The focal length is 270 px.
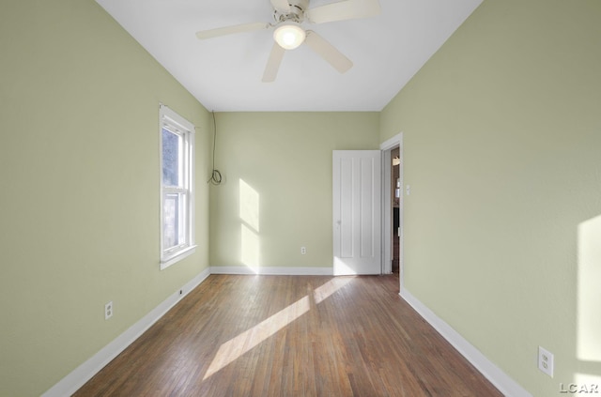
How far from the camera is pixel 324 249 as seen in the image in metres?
4.40

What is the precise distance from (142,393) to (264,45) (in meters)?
2.83

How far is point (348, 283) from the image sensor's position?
3949 mm

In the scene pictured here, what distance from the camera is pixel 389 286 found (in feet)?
12.5

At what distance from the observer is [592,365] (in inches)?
50.0

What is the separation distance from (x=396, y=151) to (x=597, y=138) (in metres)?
6.41

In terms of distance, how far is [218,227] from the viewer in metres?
4.45

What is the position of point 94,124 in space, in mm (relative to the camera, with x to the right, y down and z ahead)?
(-1481, -533, 1961)

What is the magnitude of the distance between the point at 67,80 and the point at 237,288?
2874 mm

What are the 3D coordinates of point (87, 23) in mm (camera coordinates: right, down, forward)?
(-1483, -1218, 1903)

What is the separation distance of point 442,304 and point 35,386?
9.65ft

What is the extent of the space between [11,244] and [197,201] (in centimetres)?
255

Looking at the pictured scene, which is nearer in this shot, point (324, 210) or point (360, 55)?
point (360, 55)

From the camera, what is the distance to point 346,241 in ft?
14.3

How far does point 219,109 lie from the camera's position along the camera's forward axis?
170 inches

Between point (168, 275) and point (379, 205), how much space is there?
3.11 m

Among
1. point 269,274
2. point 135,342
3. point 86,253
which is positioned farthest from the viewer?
point 269,274

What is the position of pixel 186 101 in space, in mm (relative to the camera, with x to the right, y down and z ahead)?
(-1478, -1253, 3537)

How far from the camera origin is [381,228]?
436 centimetres

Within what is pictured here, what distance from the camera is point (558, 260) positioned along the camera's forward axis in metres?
1.42

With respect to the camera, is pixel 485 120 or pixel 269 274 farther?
pixel 269 274

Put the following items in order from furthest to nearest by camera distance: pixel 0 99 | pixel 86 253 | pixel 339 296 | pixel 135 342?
pixel 339 296 > pixel 135 342 > pixel 86 253 > pixel 0 99

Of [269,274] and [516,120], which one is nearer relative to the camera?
[516,120]
